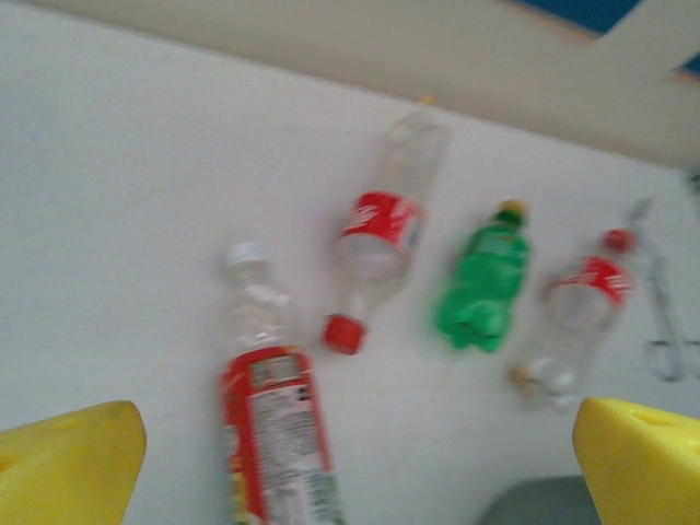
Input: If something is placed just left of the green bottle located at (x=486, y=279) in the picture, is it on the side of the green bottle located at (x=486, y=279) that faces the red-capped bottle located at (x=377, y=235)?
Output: yes
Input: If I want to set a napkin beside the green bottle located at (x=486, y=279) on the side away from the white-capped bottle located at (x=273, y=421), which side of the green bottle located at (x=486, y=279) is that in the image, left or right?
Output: right
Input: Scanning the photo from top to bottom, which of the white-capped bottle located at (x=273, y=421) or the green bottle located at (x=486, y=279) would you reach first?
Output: the green bottle
